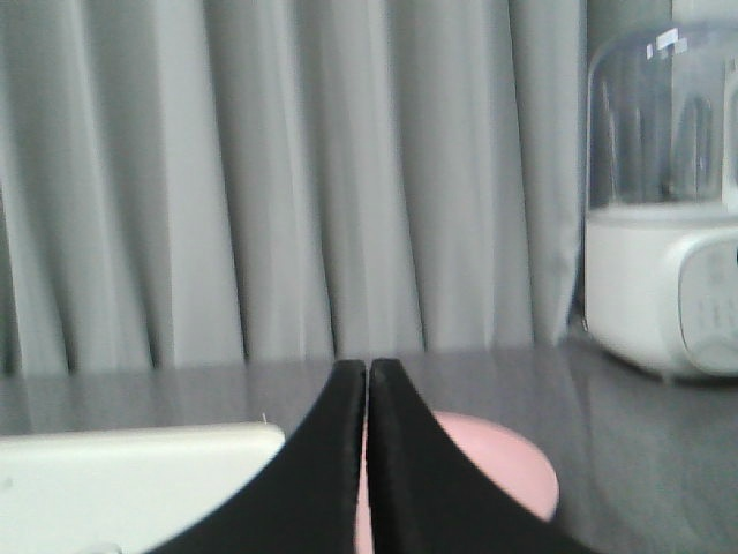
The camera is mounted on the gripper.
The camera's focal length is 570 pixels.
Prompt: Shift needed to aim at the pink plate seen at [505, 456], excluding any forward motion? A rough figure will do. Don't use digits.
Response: eleven centimetres to the right, then twenty-three centimetres down

